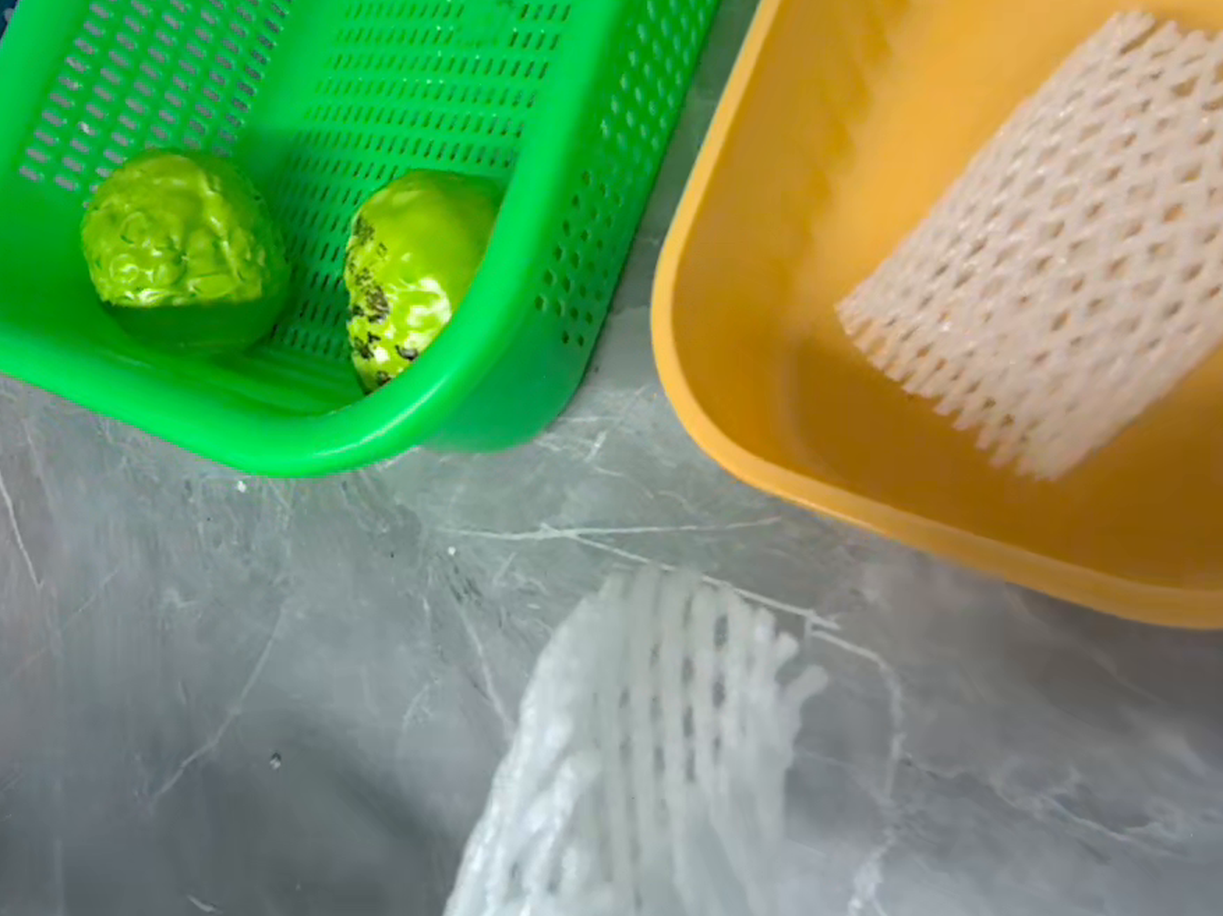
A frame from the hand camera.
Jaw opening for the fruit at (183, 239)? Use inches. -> 2.7 inches
